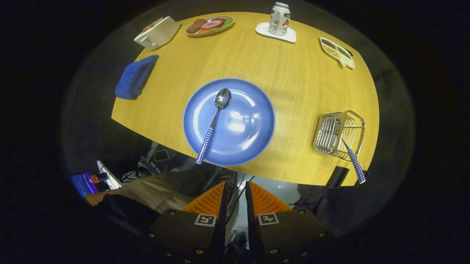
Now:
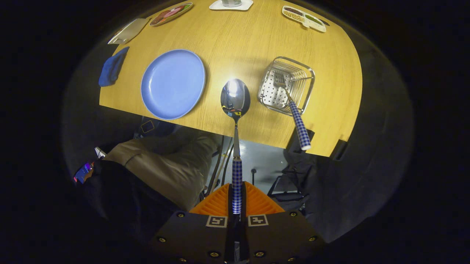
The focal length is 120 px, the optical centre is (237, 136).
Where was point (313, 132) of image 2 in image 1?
[347, 169]
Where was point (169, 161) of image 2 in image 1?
hidden
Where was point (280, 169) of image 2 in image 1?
[293, 202]
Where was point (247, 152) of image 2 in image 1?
hidden
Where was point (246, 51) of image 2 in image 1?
[304, 95]
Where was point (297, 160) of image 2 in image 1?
[310, 193]
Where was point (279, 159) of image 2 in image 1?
[292, 194]
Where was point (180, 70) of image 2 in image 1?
[237, 104]
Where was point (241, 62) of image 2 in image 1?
[301, 107]
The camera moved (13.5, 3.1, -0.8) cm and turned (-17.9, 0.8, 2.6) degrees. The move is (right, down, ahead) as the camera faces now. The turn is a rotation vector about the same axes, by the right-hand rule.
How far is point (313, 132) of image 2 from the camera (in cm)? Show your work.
Match in image 1: (347, 169)
Lens distortion: too large to triangulate
Depth ≈ 25.7 cm
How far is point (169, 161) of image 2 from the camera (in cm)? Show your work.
Match in image 1: hidden, so can't triangulate
Depth ≈ 32.3 cm
